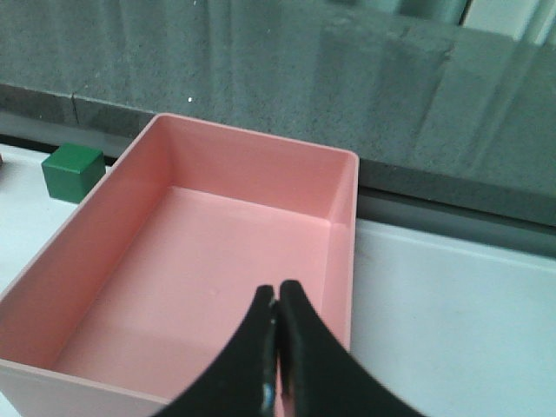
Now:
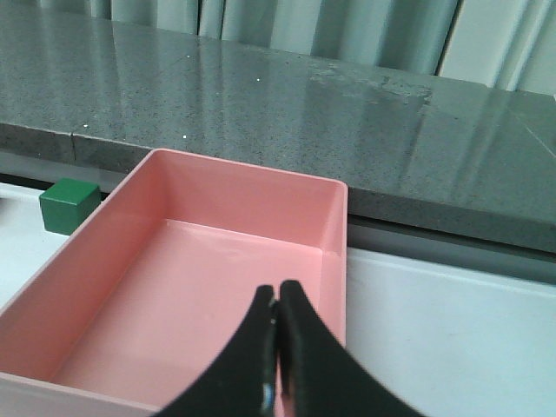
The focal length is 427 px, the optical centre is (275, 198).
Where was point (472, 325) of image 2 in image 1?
[479, 302]
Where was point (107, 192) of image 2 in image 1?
[112, 157]
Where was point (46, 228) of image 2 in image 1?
[50, 196]
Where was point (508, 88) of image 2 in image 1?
[537, 40]
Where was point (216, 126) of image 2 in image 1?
[223, 87]
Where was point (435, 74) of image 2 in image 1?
[459, 23]
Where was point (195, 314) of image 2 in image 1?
[200, 287]
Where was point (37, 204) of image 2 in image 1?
[40, 170]
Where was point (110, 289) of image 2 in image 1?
[116, 261]
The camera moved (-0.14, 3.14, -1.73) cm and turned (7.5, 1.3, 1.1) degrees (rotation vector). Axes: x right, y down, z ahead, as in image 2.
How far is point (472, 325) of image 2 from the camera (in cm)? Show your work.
In image 1: (479, 302)
Lens distortion: small
With the camera's turn undone = (479, 302) rotated by (-7.5, -1.3, -1.1) degrees = (478, 358)
Shift in y = 358 - 325 = 33 px
Pixels from centre = 358 - 198 = 160 px
Depth = (focal length * move down - pixels from centre * move ahead) / shift = (427 * 3.14 - 160 * (-1.73)) / 33 = (1340.78 - (-276.8)) / 33 = 1617.58 / 33 = 49.0 cm
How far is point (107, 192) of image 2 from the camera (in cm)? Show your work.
In image 1: (112, 157)
Lens distortion: small
With the camera's turn undone = (112, 157) rotated by (-7.5, -1.3, -1.1) degrees = (101, 216)
Shift in y = 216 - 192 = 24 px
Pixels from centre = 216 - 198 = 18 px
Depth = (focal length * move down - pixels from centre * move ahead) / shift = (427 * 3.14 - 18 * (-1.73)) / 24 = (1340.78 - (-31.14)) / 24 = 1371.92 / 24 = 57.2 cm
